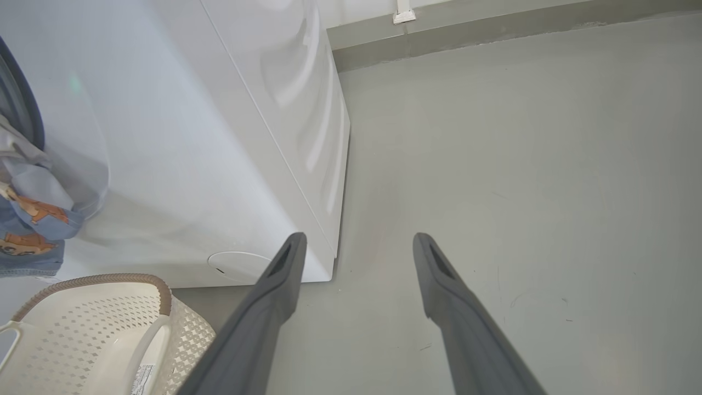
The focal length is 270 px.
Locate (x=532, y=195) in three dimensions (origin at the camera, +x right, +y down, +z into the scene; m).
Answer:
(0.281, -0.002, 0.416)

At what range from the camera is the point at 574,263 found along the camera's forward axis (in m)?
0.339

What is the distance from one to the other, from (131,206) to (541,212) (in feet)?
1.706

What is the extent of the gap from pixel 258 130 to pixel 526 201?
1.304ft

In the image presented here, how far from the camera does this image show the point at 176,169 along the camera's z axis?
0.222 metres

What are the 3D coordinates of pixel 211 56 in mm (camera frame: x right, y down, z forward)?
(-94, -94, 177)

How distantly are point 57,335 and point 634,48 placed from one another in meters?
1.232

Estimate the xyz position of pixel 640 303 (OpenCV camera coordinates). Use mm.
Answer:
(330, 123, 292)

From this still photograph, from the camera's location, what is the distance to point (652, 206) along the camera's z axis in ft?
1.166

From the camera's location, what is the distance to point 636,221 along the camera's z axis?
0.349m

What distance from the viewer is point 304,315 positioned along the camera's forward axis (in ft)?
1.267

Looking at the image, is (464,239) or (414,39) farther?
(414,39)

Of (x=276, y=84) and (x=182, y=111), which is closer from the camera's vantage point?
(x=182, y=111)

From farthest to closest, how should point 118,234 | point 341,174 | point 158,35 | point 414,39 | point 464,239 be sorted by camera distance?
point 414,39, point 341,174, point 464,239, point 118,234, point 158,35

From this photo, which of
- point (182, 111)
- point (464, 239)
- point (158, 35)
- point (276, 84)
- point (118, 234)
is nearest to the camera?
point (158, 35)

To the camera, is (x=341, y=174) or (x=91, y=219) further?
(x=341, y=174)

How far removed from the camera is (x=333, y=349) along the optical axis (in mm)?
348

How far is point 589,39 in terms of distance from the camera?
640 mm

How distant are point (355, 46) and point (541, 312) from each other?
765mm

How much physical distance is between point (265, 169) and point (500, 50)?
29.65 inches

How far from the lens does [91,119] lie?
0.623 feet

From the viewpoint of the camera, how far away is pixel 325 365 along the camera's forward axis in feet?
1.109

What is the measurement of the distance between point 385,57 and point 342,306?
0.706 meters
